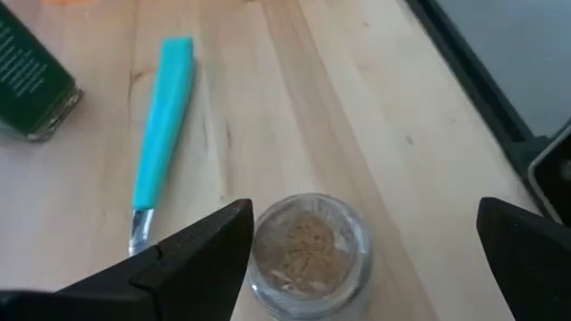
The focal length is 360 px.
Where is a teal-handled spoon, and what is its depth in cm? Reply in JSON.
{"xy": [163, 113], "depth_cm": 18.8}
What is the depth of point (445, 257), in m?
0.155
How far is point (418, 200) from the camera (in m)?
0.169
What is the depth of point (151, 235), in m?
0.163
